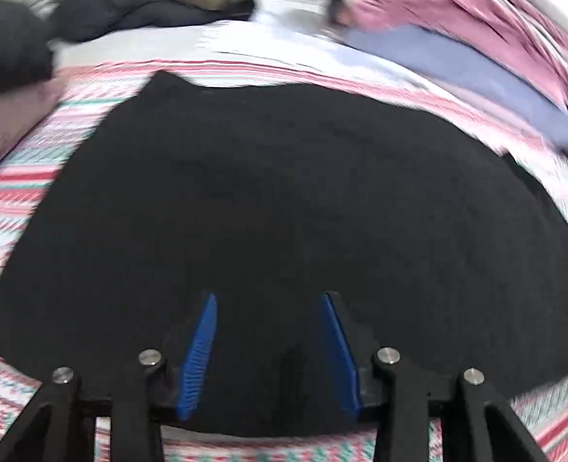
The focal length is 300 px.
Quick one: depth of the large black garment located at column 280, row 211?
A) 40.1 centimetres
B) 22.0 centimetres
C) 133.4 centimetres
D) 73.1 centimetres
B
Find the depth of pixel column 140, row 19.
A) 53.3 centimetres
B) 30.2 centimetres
A
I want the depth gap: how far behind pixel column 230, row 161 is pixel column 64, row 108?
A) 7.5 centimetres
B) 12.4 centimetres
A
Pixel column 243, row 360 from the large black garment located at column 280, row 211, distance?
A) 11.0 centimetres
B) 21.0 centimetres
A
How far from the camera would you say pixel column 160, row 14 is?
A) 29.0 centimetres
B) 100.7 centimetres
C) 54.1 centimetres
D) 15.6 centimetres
C
